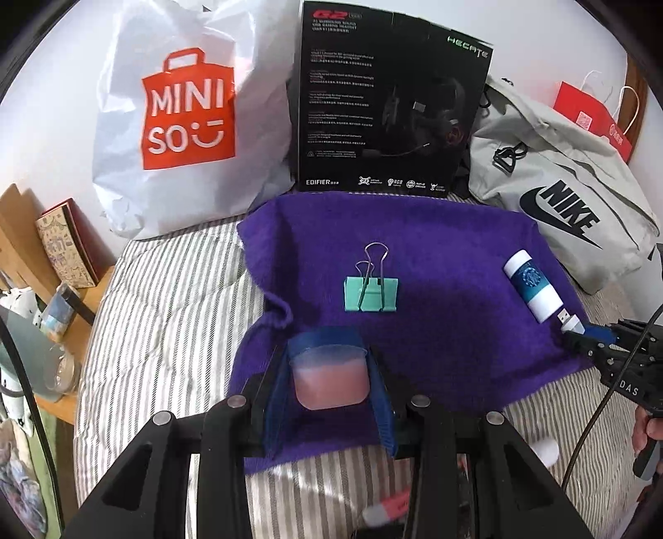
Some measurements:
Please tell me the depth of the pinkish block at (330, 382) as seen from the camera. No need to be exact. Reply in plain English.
The pinkish block at (330, 382) is at a depth of 10 cm.
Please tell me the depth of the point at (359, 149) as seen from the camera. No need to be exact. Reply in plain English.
The point at (359, 149) is at a depth of 26 cm.
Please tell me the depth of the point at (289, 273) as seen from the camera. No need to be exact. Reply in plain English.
The point at (289, 273) is at a depth of 21 cm.
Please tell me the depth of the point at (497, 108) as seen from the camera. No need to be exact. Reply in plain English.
The point at (497, 108) is at a depth of 20 cm.
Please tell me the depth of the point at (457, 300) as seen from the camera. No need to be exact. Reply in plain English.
The point at (457, 300) is at a depth of 21 cm.
